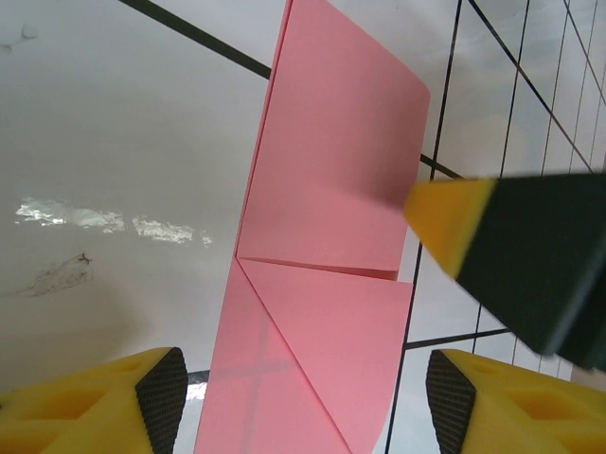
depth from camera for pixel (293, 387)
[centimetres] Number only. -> 14.6
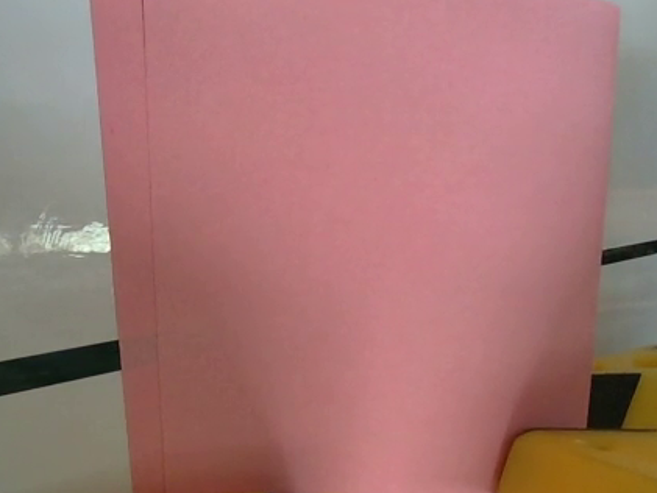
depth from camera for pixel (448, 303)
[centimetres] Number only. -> 10.7
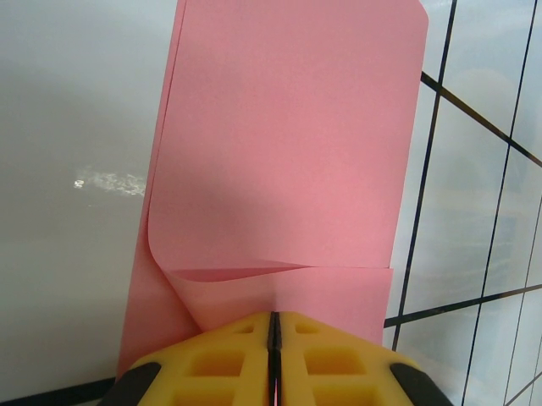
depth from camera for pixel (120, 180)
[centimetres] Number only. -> 6.5
